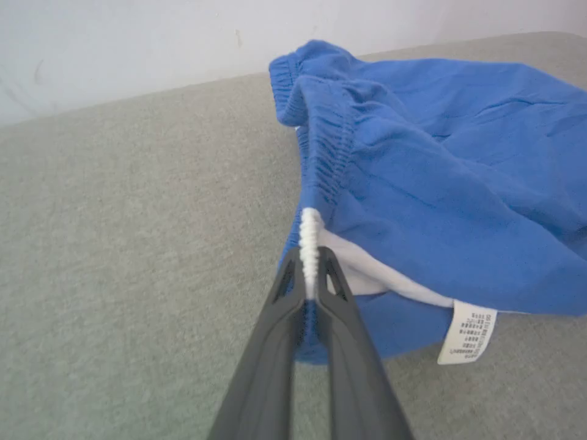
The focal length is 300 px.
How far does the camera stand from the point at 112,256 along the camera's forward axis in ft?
0.564

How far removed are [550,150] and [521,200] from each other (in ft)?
0.162

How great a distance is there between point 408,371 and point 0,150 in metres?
0.330

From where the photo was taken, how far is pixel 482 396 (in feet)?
0.424

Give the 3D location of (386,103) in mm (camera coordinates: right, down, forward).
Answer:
(53, -66, 167)

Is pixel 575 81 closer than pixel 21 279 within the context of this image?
No

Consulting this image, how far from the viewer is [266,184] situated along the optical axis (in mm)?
203

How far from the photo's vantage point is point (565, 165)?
155 millimetres

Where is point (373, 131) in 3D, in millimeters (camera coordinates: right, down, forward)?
(37, -41, 137)

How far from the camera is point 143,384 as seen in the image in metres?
0.134

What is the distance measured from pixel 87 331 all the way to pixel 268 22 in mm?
390

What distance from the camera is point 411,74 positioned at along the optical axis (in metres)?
0.205

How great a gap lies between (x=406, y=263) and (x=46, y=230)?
0.662 feet

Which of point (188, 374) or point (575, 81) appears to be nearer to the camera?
point (188, 374)

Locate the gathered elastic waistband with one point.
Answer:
[328,141]

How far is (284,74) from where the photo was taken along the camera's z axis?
17.7 centimetres

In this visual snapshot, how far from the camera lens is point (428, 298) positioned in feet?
0.402

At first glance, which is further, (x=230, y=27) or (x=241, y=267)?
(x=230, y=27)
